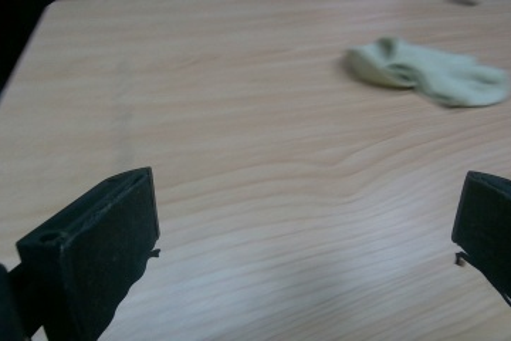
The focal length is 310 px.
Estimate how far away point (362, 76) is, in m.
0.267
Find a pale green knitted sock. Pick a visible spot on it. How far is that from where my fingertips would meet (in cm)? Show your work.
Where the fingertips would meet: pixel (303, 191), depth ≈ 11.4 cm
Pale green knitted sock: pixel (392, 63), depth ≈ 26.2 cm
Forward = object depth - fingertip depth = 26.2 - 11.4 = 14.8 cm
Right of the fingertips ≈ 8.9 cm
Down from the fingertips ≈ -9.9 cm
Total distance = √(forward² + right² + down²) = √(14.8² + 8.9² + (-9.9)²) = 19.9 cm
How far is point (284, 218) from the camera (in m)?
0.159
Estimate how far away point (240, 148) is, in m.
0.196
